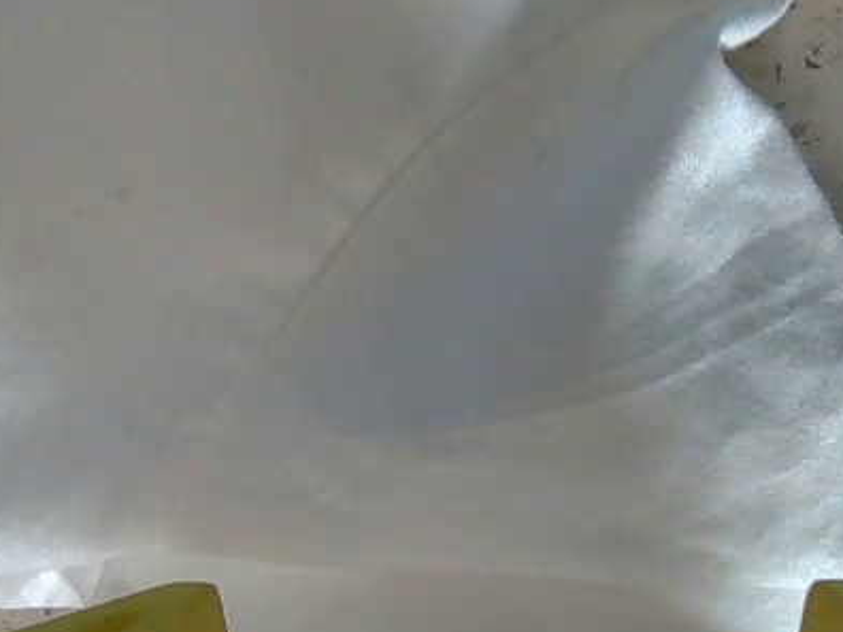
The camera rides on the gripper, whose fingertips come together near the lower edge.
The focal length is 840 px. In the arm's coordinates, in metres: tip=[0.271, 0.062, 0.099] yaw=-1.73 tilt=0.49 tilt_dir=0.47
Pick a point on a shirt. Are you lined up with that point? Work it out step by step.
Shirt: pixel (456, 350)
Spot straight below the gripper: (633, 454)
Offset right in the picture ≈ -0.036 m
Offset up in the picture ≈ 0.022 m
Picture right, in the arm's axes = (cos(yaw), sin(yaw)) = (cos(-1.73), sin(-1.73)) = (-0.159, -0.987)
Picture up, in the arm's axes = (-sin(yaw), cos(yaw)) = (0.987, -0.159)
Move = offset right * picture right + offset up * picture up = -0.036 * (-0.159, -0.987) + 0.022 * (0.987, -0.159) = (0.027, 0.032) m
New position = tip + move = (0.271, 0.062) + (0.027, 0.032) = (0.298, 0.094) m
Length of the move = sqrt(0.027^2 + 0.032^2) = 0.042 m
Lined up (within 0.02 m)? 0.042 >= 0.02, so no
